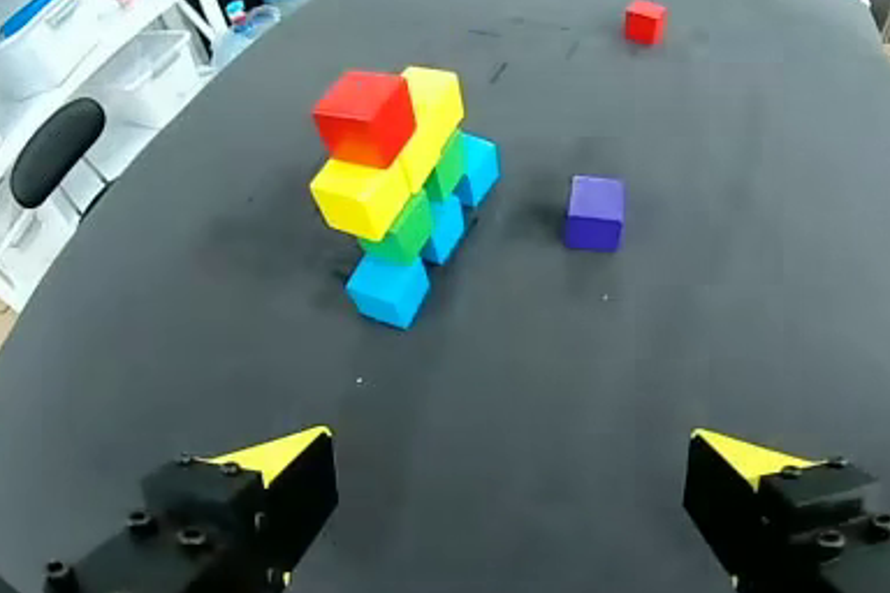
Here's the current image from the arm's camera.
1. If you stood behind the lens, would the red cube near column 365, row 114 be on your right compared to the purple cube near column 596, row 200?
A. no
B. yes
A.
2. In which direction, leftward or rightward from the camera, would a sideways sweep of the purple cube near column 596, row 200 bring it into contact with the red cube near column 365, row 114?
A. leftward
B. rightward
A.
